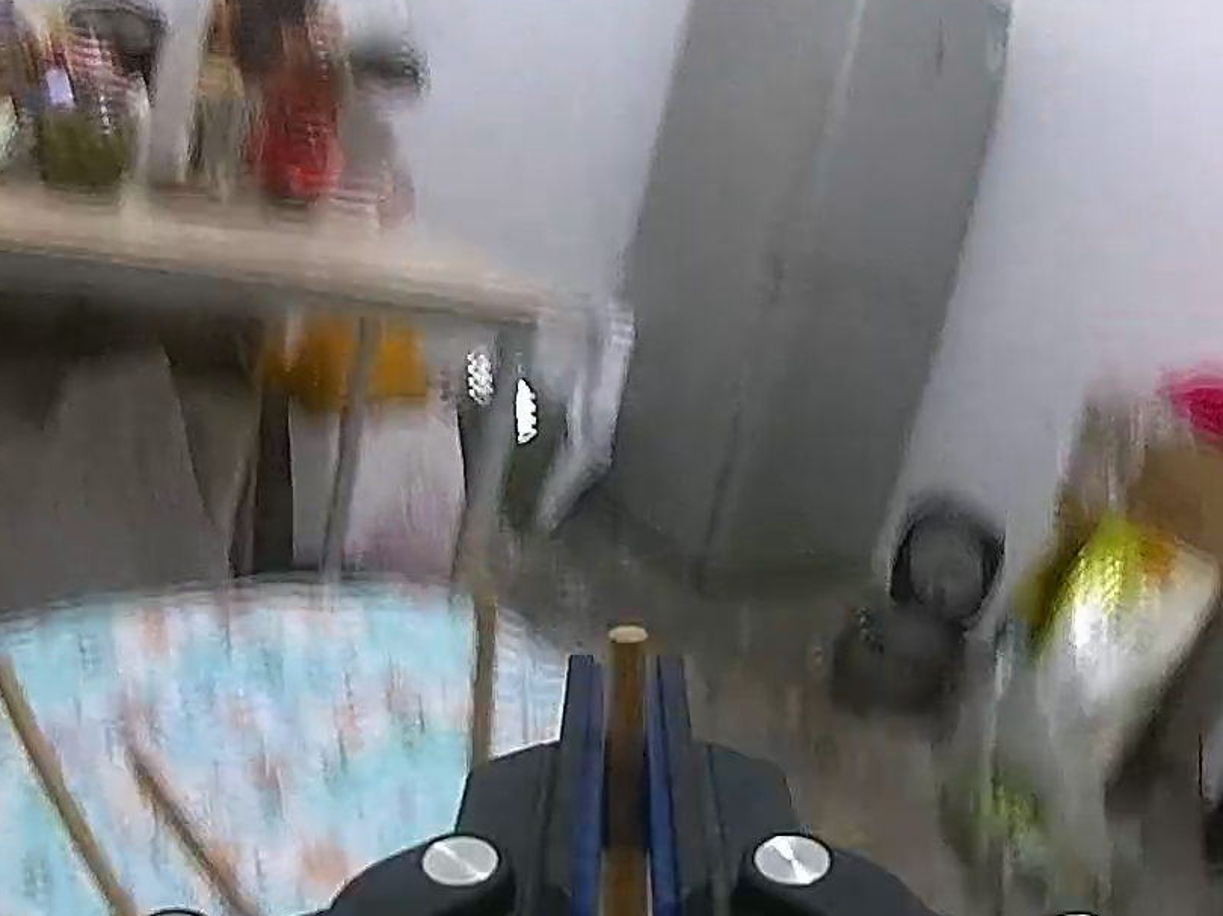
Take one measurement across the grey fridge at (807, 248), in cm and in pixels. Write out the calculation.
Actual size ≈ 85.3 cm
Edges: (642, 207), (951, 284)
Apparent size = √((951 − 642)² + (284 − 207)²) = 318 px
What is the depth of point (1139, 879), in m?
1.347
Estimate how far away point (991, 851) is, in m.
1.275
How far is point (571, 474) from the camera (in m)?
2.370
